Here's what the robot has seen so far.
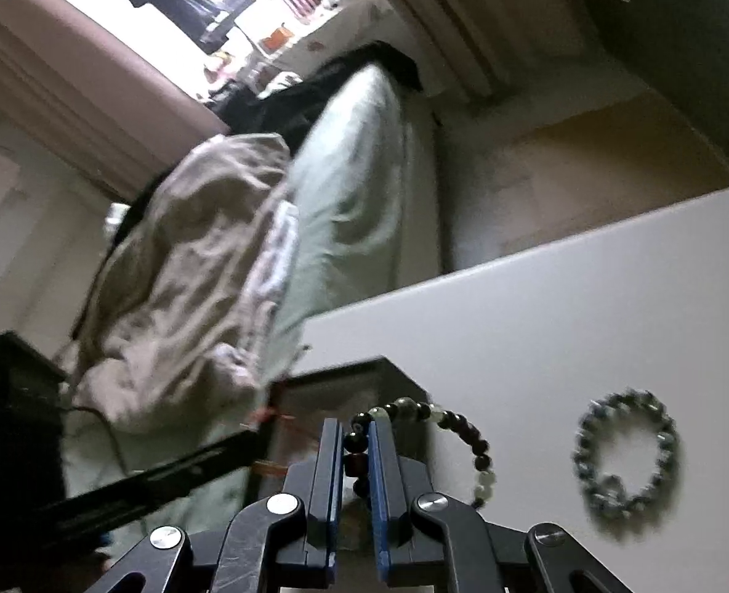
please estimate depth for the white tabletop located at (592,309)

21.3 cm.

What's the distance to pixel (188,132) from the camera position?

165.6 cm.

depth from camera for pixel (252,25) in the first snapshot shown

148.2 cm.

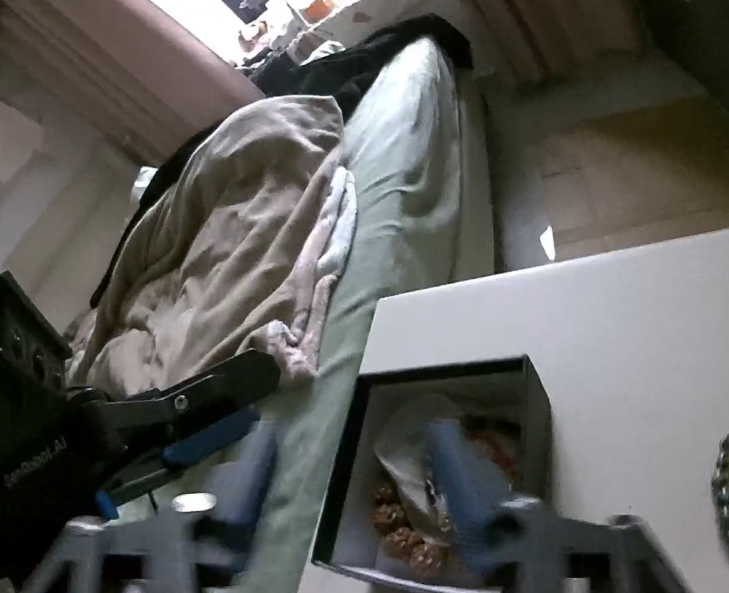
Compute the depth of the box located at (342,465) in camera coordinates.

19.7 cm.

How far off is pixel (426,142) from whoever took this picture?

60.6 cm.

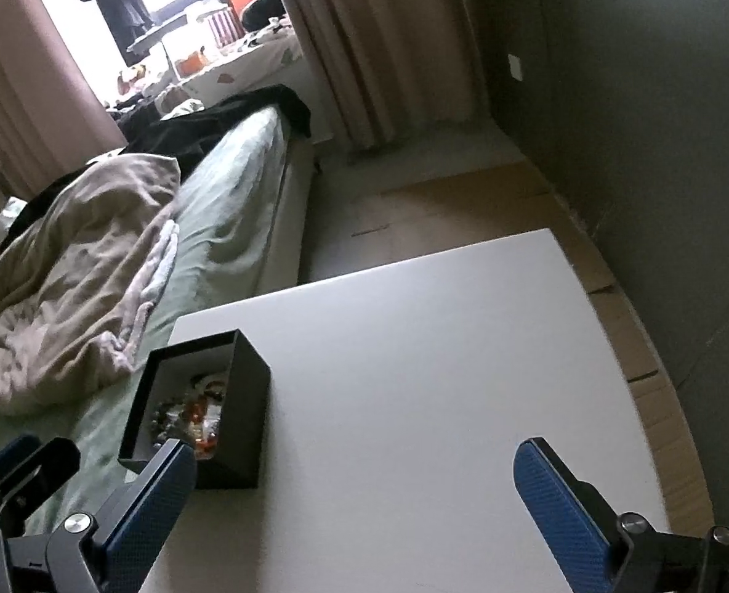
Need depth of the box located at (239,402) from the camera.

26.9 cm.

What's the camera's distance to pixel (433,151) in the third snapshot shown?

151.0 cm.

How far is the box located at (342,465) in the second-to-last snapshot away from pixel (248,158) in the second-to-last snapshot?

51.7 cm.

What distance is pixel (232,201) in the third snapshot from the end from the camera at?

61.7 cm.

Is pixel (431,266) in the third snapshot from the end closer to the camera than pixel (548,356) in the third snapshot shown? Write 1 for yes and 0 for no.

0

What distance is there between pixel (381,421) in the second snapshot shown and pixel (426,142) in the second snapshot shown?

52.2 cm.

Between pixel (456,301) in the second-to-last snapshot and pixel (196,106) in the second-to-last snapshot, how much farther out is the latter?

134.6 cm.

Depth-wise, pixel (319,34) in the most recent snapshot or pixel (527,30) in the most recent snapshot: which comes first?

Pixel (527,30) in the most recent snapshot.

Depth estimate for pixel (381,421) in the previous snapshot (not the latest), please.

22.0 cm.

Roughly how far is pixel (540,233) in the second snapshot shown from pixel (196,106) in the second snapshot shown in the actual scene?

171.1 cm.

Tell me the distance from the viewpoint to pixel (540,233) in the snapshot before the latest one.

86.0 cm.

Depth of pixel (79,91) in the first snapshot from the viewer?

137.5 cm.

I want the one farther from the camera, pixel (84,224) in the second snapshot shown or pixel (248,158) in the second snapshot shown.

Pixel (84,224) in the second snapshot shown.

